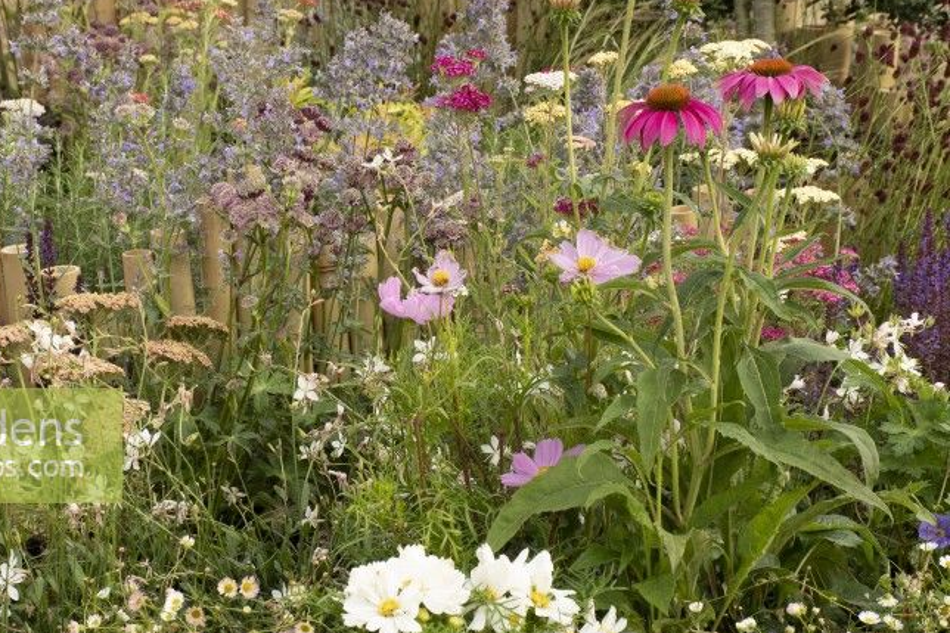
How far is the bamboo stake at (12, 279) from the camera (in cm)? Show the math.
Endpoints: (13, 244), (14, 322)
Physical size ≈ 18.9 cm
Apparent size = √((14 − 13)² + (322 − 244)²) = 78 px
Focal length ≈ 1490 px
Distance from the camera = focal length × physical size / apparent size = 1490 × 18.9 / 78 = 361.0 cm
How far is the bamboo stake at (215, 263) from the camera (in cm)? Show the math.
Endpoints: (211, 206), (220, 322)
Physical size ≈ 29.0 cm
Apparent size = √((220 − 211)² + (322 − 206)²) = 116 px
Distance from the camera = focal length × physical size / apparent size = 1490 × 29.0 / 116 = 372.5 cm
